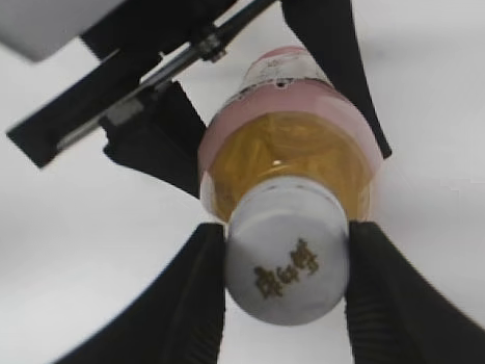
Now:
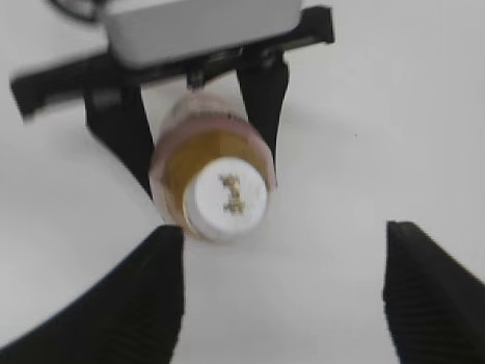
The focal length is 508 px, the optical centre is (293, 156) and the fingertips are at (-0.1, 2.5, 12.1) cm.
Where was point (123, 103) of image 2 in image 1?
[147, 111]
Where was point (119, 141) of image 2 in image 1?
[159, 162]
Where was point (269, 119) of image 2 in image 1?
[343, 61]
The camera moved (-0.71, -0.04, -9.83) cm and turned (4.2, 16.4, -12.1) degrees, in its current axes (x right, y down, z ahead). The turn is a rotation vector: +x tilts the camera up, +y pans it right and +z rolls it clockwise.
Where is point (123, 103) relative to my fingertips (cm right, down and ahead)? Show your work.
Same point in image 1: (147, 111)
Lens distortion: small
Without the rotation = (147, 111) rotated by (-4.2, -16.4, 12.1) degrees = (-16, 95)
Shift in x = -16 - 123 = -139 px
Pixels from centre = -16 - 293 = -309 px
Depth = (focal length * move right - pixels from centre * move ahead) / shift = (508 * (-0.71) - (-309) * (-9.83)) / (-139) = (-360.68 - 3037.47) / (-139) = -3398.15 / (-139) = 24.4 cm
Right of the camera = (x - centre x) * depth / focal length = (123 - 293) * 24.4 / 508 = -8.2 cm
Down from the camera = (y - centre y) * depth / focal length = (103 - 156) * 24.4 / 508 = -2.5 cm
From the fingertips = (right, down, depth) - fingertips = (-8.2, -2.5, 24.4) - (-0.1, 2.5, 12.1) = (-8.1, -5.0, 12.3) cm
Between the fingers? no
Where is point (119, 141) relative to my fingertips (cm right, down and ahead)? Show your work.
Same point in image 1: (159, 162)
Lens distortion: small
Without the rotation = (159, 162) rotated by (-4.2, -16.4, 12.1) degrees = (-16, 154)
Shift in x = -16 - 119 = -135 px
Pixels from centre = -16 - 293 = -309 px
Depth = (focal length * move right - pixels from centre * move ahead) / shift = (508 * (-0.71) - (-309) * (-9.83)) / (-135) = (-360.68 - 3037.47) / (-135) = -3398.15 / (-135) = 25.2 cm
Right of the camera = (x - centre x) * depth / focal length = (119 - 293) * 25.2 / 508 = -8.6 cm
Down from the camera = (y - centre y) * depth / focal length = (141 - 156) * 25.2 / 508 = -0.7 cm
From the fingertips = (right, down, depth) - fingertips = (-8.6, -0.7, 25.2) - (-0.1, 2.5, 12.1) = (-8.5, -3.2, 13.1) cm
Between the fingers? no
